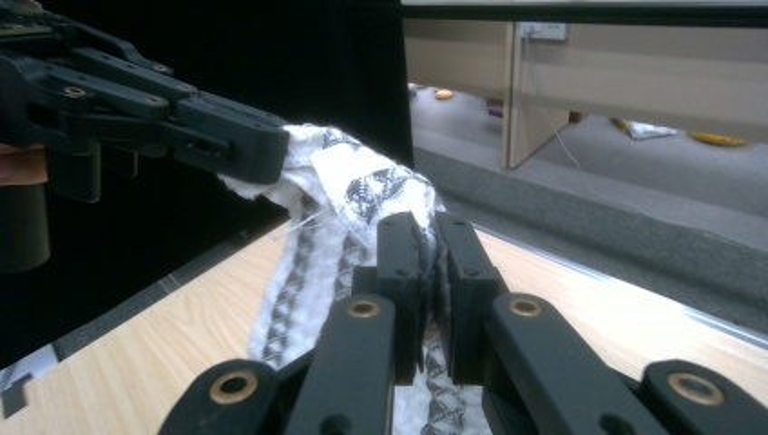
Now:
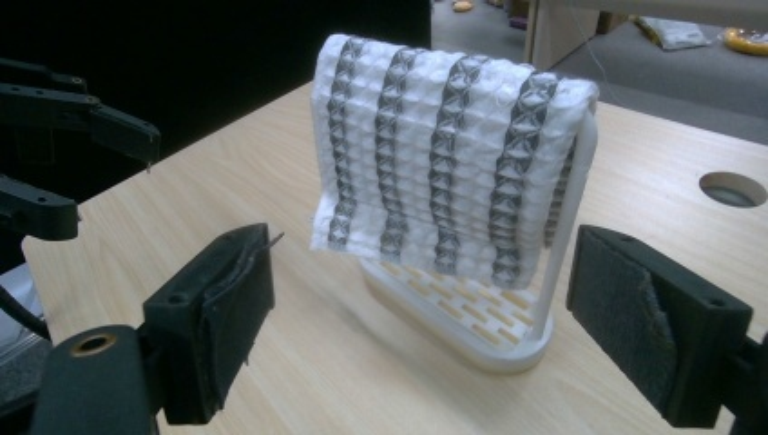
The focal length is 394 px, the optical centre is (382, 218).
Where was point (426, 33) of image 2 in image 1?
[406, 132]
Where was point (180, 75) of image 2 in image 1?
[164, 185]
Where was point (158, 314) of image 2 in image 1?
on the gripper
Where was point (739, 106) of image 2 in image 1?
[709, 196]
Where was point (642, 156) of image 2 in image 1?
[600, 339]
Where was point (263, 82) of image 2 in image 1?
hidden
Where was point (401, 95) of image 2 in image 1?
out of view
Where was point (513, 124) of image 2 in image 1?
out of view
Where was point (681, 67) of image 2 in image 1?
[651, 156]
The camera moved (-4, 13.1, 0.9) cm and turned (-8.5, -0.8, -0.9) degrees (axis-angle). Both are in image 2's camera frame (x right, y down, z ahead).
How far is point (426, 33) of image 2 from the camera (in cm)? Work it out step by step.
Same point in image 1: (406, 132)
Lens distortion: small
With the camera's turn undone = (406, 132) rotated by (8.5, 0.8, 0.9) degrees = (415, 69)
Parallax in y = 69 - 33 = 36 px
Pixels from centre = 69 - 218 = -149 px
Depth = (focal length · move down - pixels from centre · move ahead) / parallax = (394 · 13.1 - (-149) · 0.9) / 36 = (5161.4 - (-134.1)) / 36 = 5295.5 / 36 = 147.1 cm
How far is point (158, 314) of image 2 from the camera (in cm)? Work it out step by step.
Same point in image 1: it moves with the camera, so can't triangulate
Depth ≈ 6.2 cm
